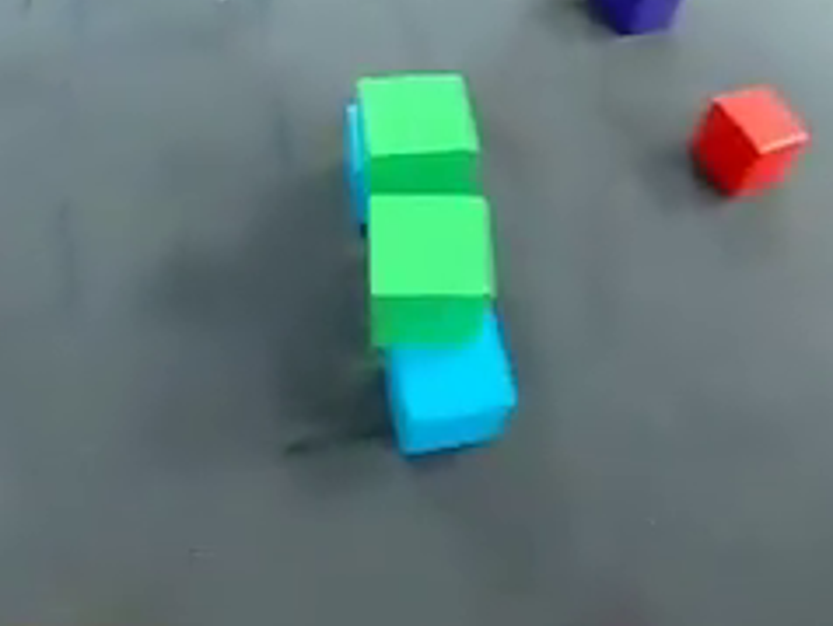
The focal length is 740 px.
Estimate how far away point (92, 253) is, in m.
0.24
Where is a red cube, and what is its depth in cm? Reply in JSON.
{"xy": [747, 145], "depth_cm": 24.3}
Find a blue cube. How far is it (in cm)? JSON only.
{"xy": [453, 396], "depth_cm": 19.8}
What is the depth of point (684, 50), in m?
0.29
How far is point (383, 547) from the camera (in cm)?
21.3
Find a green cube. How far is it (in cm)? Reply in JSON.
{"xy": [428, 239], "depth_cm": 18.0}
